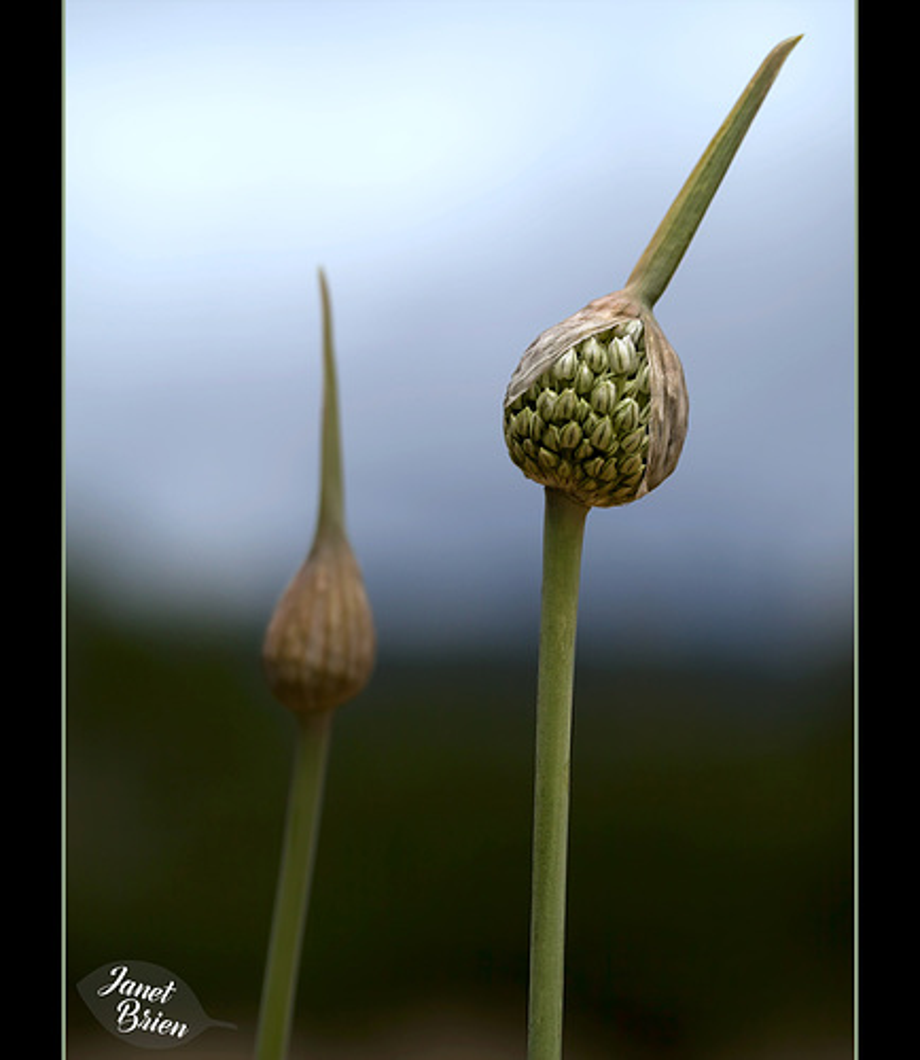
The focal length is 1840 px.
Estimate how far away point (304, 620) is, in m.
0.47
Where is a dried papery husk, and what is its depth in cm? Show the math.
Location: (323, 584)
Opposite edges: (319, 711), (323, 274)
Size in pixels = √((323 − 319)² + (711 − 274)²) = 437 px
Physical size ≈ 11.1 cm
Depth = focal length × physical size / size in pixels = 1840 × 11.1 / 437 = 46.7 cm
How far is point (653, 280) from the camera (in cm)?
47.8
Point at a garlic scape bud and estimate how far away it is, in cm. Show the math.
Location: (622, 355)
Opposite edges: (562, 490), (787, 41)
Size in pixels = √((787 − 562)² + (490 − 41)²) = 502 px
Physical size ≈ 12.8 cm
Depth = focal length × physical size / size in pixels = 1840 × 12.8 / 502 = 46.9 cm
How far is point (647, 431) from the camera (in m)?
0.47
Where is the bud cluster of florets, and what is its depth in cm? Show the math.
Location: (588, 418)
Opposite edges: (560, 488), (628, 321)
Size in pixels = √((628 − 560)² + (488 − 321)²) = 180 px
Physical size ≈ 4.6 cm
Depth = focal length × physical size / size in pixels = 1840 × 4.6 / 180 = 47.0 cm
